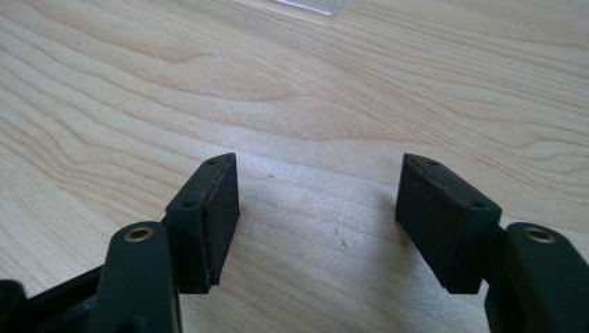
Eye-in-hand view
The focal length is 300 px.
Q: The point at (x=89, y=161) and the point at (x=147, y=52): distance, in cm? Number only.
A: 6.3
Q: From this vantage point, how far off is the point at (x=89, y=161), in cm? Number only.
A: 11.8
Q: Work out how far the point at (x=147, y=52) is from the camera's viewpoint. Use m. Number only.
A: 0.148
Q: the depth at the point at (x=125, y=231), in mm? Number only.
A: 64
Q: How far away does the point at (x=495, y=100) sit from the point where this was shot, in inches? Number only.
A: 5.3
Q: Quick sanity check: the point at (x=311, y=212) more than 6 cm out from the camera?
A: yes
